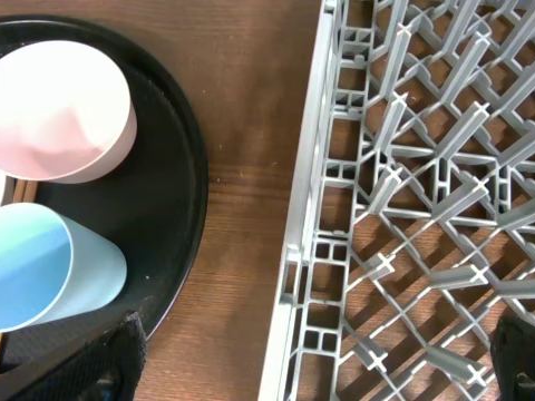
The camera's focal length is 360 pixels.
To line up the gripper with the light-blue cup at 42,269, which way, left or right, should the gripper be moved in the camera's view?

left

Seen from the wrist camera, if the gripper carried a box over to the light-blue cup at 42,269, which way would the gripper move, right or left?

left

